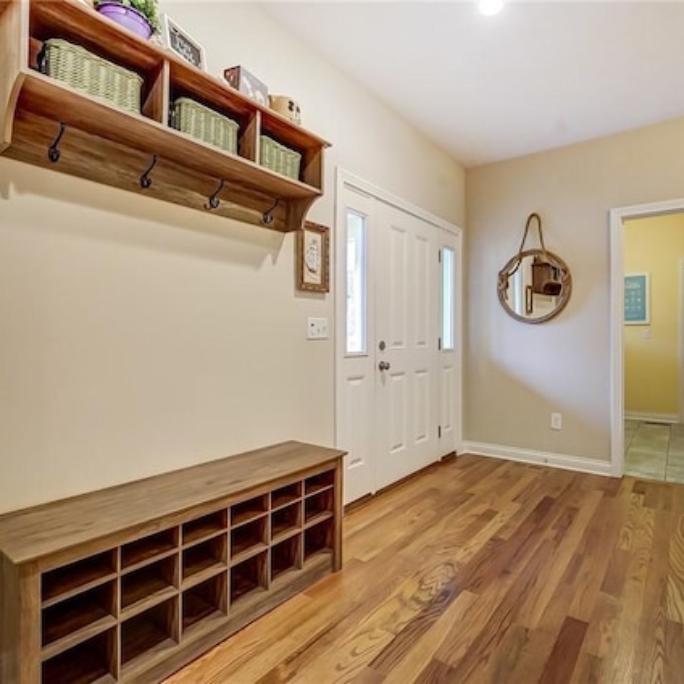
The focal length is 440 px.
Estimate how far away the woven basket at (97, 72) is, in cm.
127.6
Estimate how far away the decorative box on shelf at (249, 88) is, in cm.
177.7
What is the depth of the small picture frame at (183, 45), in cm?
158.7
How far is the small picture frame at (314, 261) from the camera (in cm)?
234.0
